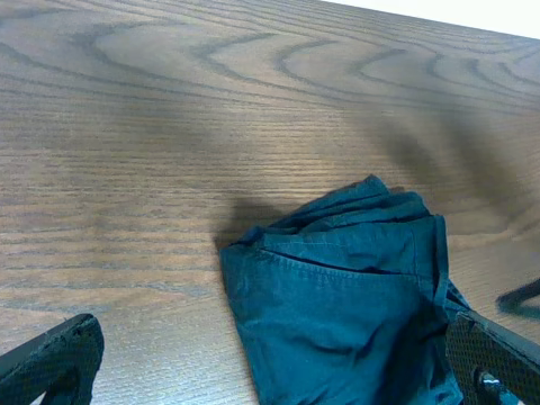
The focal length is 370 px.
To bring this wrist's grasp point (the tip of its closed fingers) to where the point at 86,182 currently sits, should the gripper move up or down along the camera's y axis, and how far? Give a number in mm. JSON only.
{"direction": "up", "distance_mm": 51}

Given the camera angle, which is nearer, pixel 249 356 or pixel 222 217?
pixel 249 356

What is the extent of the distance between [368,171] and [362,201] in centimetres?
5.4

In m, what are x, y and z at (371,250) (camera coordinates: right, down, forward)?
(0.099, 0.047, 0.354)

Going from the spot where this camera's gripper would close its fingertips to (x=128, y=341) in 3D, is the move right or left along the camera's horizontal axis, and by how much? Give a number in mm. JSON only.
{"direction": "left", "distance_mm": 114}

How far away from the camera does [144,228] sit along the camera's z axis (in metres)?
0.321

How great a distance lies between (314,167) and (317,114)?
69 mm

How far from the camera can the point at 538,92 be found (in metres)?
0.615

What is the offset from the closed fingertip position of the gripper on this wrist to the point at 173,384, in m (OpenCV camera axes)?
(-0.079, 0.113, 0.200)

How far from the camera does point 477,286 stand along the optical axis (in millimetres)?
440

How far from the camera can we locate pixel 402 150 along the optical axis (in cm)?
45.9

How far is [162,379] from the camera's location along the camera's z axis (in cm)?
29.3

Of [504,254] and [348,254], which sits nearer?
[348,254]

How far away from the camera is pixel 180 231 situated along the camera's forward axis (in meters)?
0.332

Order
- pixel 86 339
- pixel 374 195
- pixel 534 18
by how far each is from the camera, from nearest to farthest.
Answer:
pixel 86 339
pixel 374 195
pixel 534 18

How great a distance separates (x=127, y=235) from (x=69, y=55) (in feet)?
0.590

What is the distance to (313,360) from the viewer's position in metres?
0.290

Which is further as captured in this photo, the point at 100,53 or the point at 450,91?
the point at 450,91

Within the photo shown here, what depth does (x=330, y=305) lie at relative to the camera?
0.330 meters

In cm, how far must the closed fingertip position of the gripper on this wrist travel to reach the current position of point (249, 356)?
24.4

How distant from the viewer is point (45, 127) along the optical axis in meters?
0.316

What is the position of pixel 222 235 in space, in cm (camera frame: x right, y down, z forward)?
(-4.5, 3.1, 34.4)

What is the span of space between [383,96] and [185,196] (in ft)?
0.966

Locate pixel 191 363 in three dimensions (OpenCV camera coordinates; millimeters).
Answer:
(-65, 134, 304)

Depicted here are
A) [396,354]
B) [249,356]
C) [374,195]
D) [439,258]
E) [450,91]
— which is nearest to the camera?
[249,356]

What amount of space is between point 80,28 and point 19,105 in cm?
9.8

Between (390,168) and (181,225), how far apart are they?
0.855 feet
